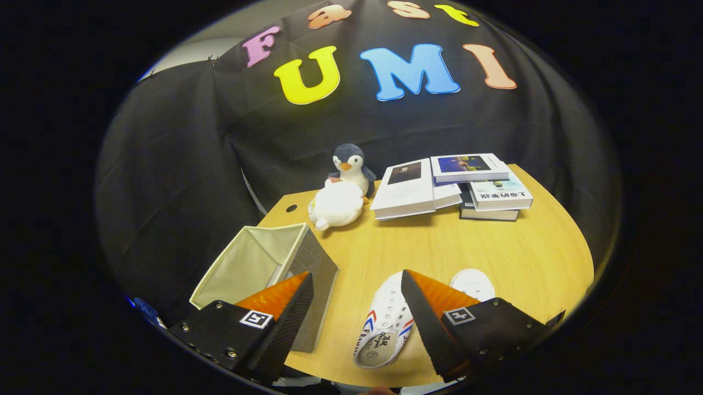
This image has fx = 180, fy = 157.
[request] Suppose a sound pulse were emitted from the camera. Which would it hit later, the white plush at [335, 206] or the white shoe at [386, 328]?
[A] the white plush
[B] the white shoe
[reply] [A]
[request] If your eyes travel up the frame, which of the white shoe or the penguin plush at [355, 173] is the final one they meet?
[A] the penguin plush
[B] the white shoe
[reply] [A]
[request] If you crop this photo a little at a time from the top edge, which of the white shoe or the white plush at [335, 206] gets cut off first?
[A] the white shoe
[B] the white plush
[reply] [B]
